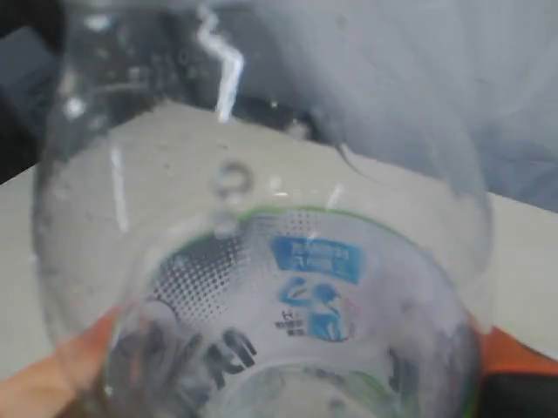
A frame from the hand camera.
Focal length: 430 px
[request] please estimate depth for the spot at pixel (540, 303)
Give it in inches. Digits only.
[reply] 14.2
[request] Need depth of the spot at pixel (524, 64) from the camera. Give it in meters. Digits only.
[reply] 0.414
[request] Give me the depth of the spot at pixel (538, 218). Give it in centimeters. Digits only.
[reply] 42.6
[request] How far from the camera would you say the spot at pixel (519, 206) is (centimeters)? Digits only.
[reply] 44.1
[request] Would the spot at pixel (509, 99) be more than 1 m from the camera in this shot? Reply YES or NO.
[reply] NO.
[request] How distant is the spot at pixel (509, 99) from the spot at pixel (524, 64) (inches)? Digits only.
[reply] 1.6
